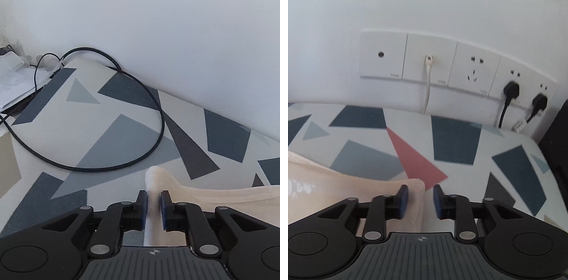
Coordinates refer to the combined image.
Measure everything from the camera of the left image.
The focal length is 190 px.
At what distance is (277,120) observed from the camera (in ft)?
1.05

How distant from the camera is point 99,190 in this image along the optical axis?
18.5 centimetres

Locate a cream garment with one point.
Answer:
[241,199]

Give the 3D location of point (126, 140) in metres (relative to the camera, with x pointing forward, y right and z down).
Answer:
(0.242, -0.017, 0.001)

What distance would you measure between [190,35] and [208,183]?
24.3 centimetres

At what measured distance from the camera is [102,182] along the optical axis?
0.630 feet

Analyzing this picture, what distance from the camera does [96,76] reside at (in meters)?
0.32

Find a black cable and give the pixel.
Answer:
(162, 121)

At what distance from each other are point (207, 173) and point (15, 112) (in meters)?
0.29

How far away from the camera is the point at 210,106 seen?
0.35 meters

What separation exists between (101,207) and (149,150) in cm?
9.9

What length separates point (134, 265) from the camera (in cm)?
5.1

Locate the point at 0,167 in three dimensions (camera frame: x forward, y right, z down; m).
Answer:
(0.171, -0.163, 0.028)

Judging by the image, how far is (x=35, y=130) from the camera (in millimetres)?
220

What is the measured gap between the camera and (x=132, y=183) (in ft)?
0.65

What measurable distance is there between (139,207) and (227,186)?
0.539 feet

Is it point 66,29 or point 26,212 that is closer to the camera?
point 26,212

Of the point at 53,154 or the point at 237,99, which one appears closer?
the point at 53,154

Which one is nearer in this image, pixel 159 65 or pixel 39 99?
pixel 39 99
